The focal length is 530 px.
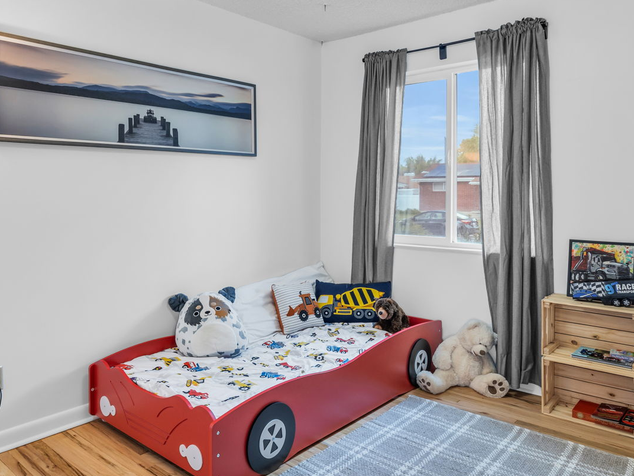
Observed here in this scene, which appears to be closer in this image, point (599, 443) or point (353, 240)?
point (599, 443)

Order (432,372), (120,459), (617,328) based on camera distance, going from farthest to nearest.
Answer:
(432,372) > (617,328) > (120,459)

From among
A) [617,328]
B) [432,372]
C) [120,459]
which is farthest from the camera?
[432,372]

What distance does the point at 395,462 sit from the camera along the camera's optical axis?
253 centimetres

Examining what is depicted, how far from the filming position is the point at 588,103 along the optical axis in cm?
306

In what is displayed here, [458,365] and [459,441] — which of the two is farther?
[458,365]

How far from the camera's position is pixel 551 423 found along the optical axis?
299 centimetres

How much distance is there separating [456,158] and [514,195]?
0.53 metres

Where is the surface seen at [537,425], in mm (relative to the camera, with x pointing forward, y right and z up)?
(2958, 1155, -976)

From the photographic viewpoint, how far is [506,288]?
3.36m

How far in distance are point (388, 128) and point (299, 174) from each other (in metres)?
0.77

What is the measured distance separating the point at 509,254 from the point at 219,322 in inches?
71.0

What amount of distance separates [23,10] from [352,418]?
2.69 m

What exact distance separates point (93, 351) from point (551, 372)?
2.53 meters

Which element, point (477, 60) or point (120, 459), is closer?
point (120, 459)

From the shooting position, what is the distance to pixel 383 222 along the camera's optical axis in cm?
390

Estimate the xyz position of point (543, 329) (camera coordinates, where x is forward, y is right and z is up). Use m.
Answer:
(3.09, 1.26, -0.50)

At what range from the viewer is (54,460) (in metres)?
2.42

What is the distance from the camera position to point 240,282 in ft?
12.0

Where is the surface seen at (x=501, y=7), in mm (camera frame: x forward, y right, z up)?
(3297, 1158, 1461)

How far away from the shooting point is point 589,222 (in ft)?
10.2

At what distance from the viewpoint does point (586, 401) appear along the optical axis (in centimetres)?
315

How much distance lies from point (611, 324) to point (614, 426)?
1.69 ft
